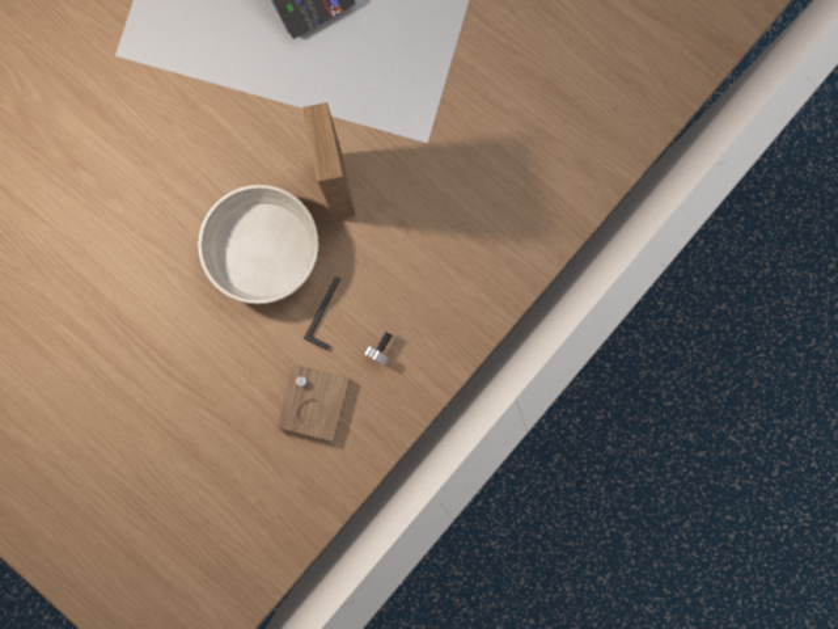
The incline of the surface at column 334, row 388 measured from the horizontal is 0°.
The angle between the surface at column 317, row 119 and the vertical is 90°.
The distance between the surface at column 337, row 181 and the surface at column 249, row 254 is 20.3 cm.
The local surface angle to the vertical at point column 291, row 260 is 90°.
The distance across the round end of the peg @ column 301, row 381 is 1.0 cm.
